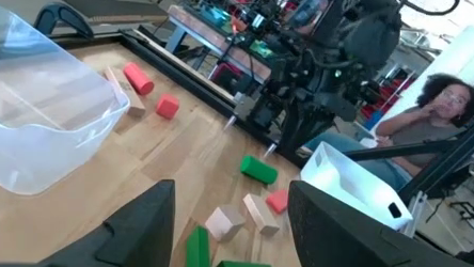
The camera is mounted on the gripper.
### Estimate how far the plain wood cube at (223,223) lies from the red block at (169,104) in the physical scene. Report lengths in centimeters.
26.9 cm.

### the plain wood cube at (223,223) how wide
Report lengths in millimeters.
36 mm.

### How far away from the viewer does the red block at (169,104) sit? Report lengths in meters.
0.603 m.

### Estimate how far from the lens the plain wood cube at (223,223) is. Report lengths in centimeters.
40.3 cm.

